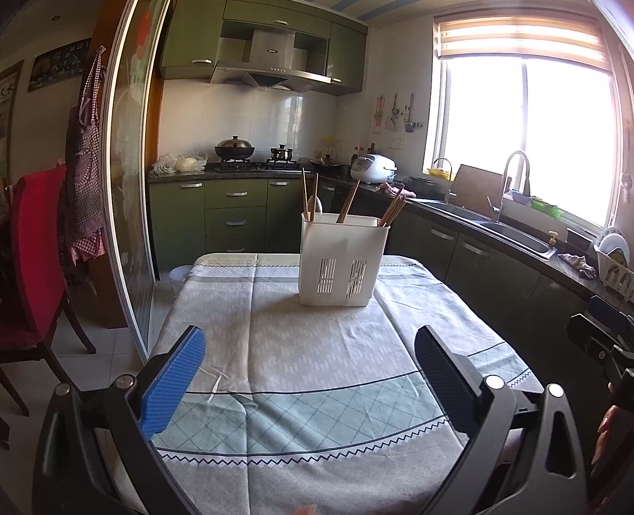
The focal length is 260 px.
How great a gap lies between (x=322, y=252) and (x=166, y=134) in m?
2.093

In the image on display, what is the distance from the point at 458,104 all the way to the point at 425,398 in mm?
1938

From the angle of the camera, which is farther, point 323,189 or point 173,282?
point 323,189

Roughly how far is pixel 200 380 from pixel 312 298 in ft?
0.788

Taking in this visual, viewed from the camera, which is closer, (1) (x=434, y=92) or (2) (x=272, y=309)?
(2) (x=272, y=309)

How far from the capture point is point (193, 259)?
176.6cm

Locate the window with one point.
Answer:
(526, 140)

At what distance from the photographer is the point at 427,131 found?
62.59 inches

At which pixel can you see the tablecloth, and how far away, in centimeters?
(312, 360), 33.3 centimeters

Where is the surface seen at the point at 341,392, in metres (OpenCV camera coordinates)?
(0.031, 0.168, 0.284)

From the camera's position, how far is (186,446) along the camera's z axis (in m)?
0.181

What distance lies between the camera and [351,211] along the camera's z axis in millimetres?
1604

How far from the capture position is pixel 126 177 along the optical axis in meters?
0.904

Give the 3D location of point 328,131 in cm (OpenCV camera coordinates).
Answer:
(12.6, -129.5, 240.1)

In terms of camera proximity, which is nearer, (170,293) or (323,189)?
(170,293)

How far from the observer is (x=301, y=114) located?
86.64 inches

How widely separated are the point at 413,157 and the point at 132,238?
193.3cm

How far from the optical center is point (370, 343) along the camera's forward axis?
0.376 m

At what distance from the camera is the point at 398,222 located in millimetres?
1264
